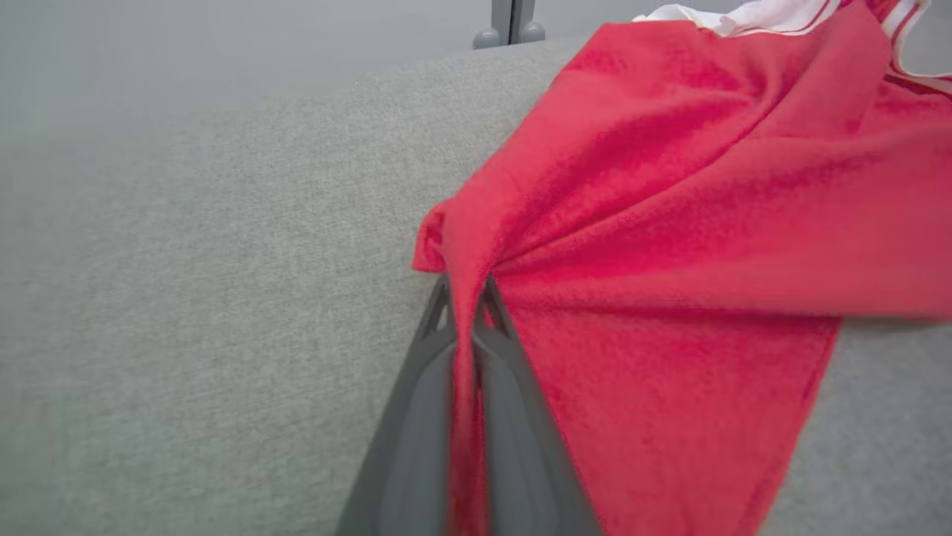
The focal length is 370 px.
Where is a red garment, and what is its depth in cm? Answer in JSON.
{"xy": [702, 211], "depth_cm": 14.4}
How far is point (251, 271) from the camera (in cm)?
14.9
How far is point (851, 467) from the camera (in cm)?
10.8
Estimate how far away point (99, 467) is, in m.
0.110
